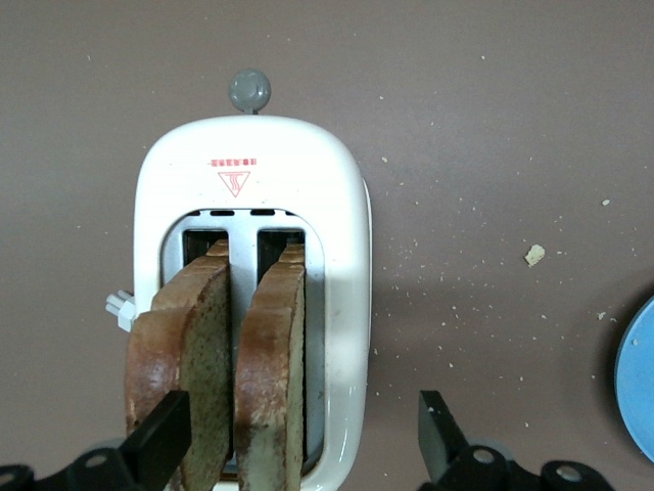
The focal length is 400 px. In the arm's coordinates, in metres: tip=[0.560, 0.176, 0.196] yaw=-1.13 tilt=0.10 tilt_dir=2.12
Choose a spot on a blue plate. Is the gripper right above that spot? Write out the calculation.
Blue plate: pixel (635, 367)
Spot straight below the gripper: (305, 399)
Error right in the image ≈ 0.257 m
Error up in the image ≈ -0.064 m, ignoring height (the point only appears above the landing spot because of the viewpoint)
Image right, in the arm's axes = (cos(yaw), sin(yaw)) = (cos(-1.13), sin(-1.13)) = (0.427, -0.904)
Image up, in the arm's axes = (-sin(yaw), cos(yaw)) = (0.904, 0.427)
Move = error right · image right + error up · image up = 0.257 · (0.427, -0.904) + (-0.064) · (0.904, 0.427) = (0.052, -0.260) m
Target = tip + move = (0.560, 0.176) + (0.052, -0.260) = (0.612, -0.084) m
Distance to move = √(0.052² + (-0.260)²) = 0.265 m
Lined up (within 0.02 m)? 0.265 ≥ 0.02, so no
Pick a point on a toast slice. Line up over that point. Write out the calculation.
Toast slice: pixel (180, 343)
Spot straight below the gripper: (305, 399)
Error right in the image ≈ -0.045 m
Error up in the image ≈ 0.029 m
Image right, in the arm's axes = (cos(yaw), sin(yaw)) = (cos(-1.13), sin(-1.13)) = (0.427, -0.904)
Image up, in the arm's axes = (-sin(yaw), cos(yaw)) = (0.904, 0.427)
Move = error right · image right + error up · image up = -0.045 · (0.427, -0.904) + 0.029 · (0.904, 0.427) = (0.007, 0.053) m
Target = tip + move = (0.560, 0.176) + (0.007, 0.053) = (0.567, 0.229) m
Distance to move = √(0.007² + 0.053²) = 0.053 m
Lined up already (within 0.02 m)? 0.053 ≥ 0.02, so no
